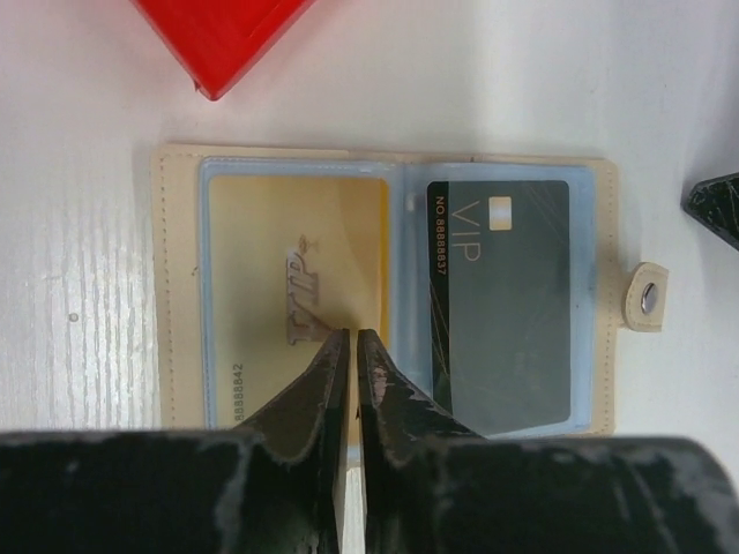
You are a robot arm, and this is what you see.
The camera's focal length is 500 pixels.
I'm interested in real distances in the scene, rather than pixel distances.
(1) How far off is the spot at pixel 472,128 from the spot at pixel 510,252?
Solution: ~4.4 centimeters
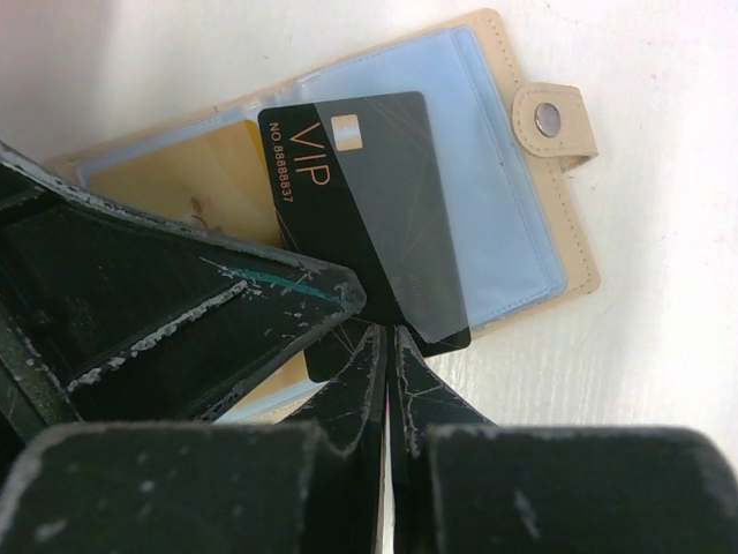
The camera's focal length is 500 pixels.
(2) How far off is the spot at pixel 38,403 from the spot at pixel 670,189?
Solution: ~19.4 centimeters
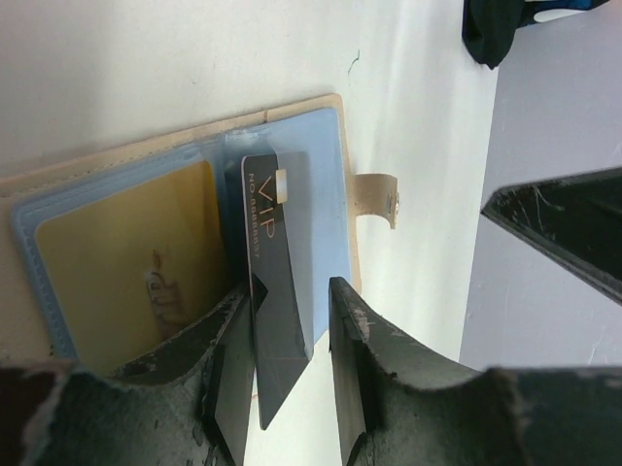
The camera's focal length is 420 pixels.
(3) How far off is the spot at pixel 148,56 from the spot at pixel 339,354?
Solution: ~9.2 centimeters
